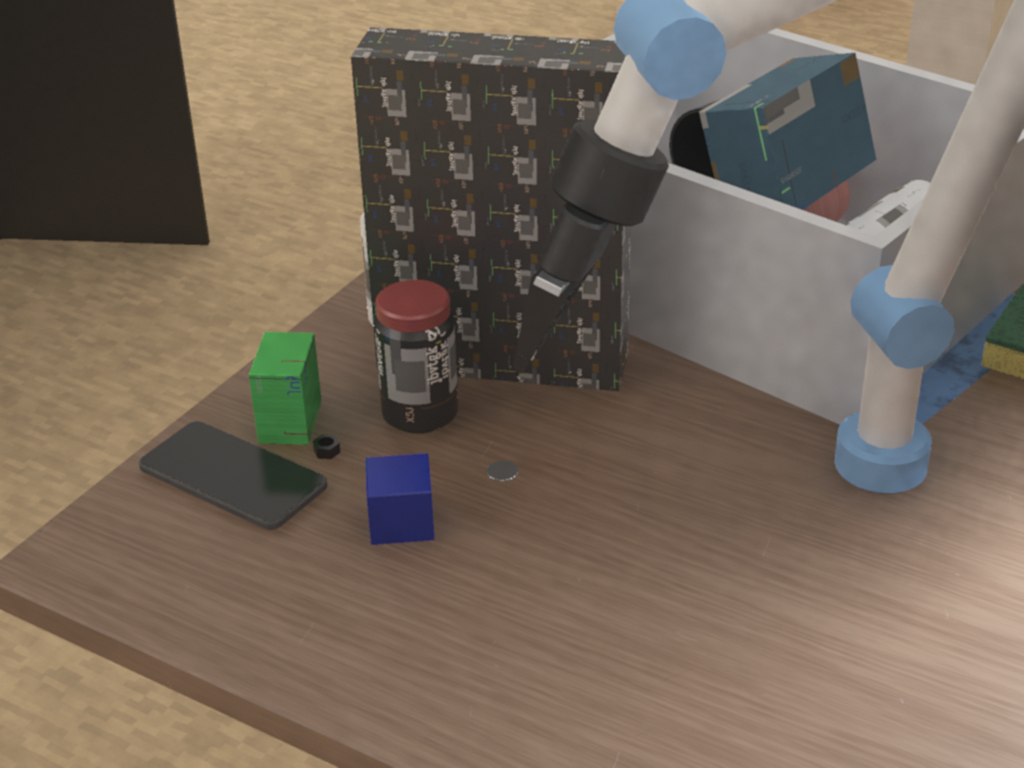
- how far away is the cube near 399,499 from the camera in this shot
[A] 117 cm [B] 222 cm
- [A]
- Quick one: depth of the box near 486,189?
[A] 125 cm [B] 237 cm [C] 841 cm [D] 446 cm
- [A]
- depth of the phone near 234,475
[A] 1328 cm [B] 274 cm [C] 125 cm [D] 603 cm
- [C]
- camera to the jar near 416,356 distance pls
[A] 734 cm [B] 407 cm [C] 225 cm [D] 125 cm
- [D]
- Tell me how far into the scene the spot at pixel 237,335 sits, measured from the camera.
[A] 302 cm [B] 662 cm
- [A]
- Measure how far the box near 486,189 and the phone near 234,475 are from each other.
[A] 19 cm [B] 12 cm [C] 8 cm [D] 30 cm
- [D]
